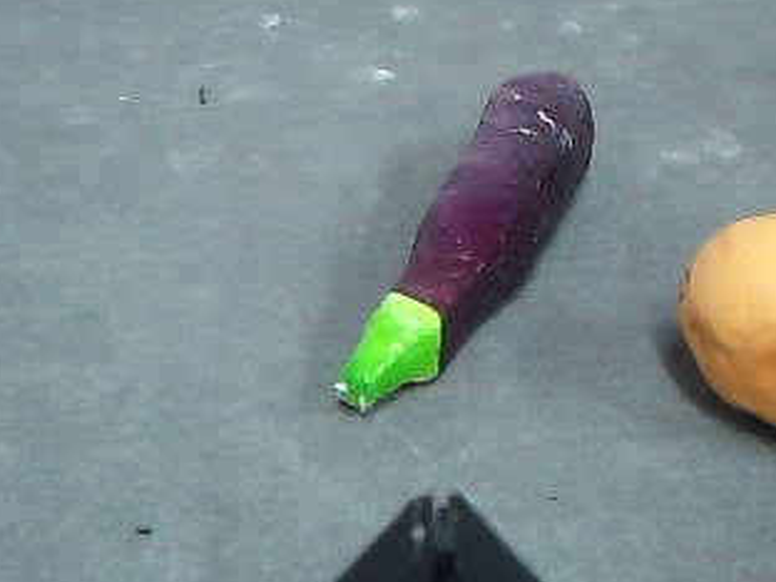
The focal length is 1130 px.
> Verify: width of the eggplant > 0.02 m?
[a] Yes [b] No
[a] Yes
